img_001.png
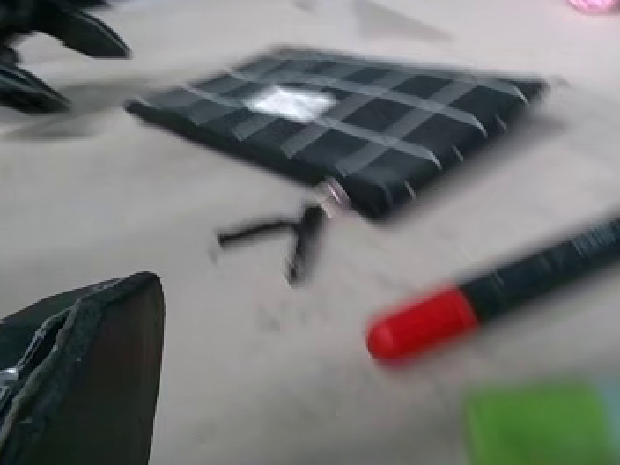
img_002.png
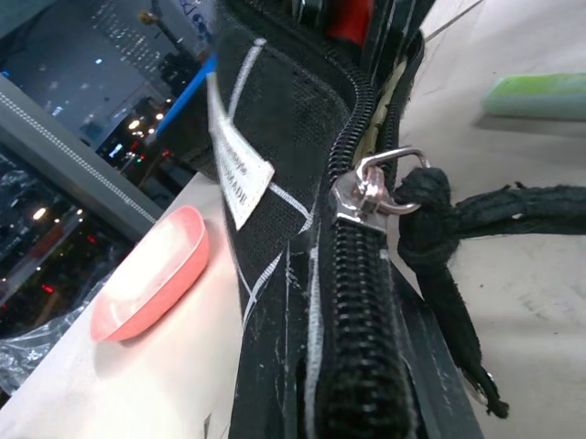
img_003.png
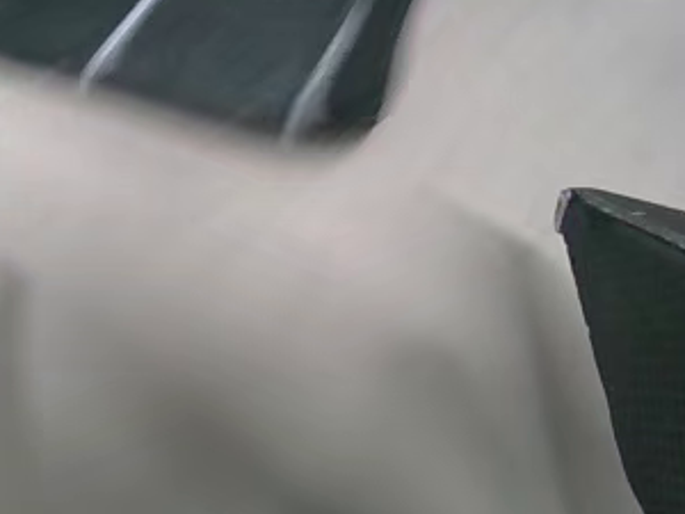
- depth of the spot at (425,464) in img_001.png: 18.2 centimeters
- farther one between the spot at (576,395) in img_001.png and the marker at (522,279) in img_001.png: The marker at (522,279) in img_001.png
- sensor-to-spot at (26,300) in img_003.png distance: 11.4 centimeters
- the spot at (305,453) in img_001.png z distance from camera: 19.2 centimeters
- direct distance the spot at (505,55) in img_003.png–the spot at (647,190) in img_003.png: 2.8 centimeters
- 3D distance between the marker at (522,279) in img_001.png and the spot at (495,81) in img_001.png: 17.1 centimeters
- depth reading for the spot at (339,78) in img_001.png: 40.6 centimeters
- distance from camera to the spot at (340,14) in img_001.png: 59.7 centimeters
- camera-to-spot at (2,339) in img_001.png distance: 7.2 centimeters
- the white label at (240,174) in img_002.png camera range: 12.5 centimeters
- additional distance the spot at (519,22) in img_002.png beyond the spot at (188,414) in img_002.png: 5.0 centimeters
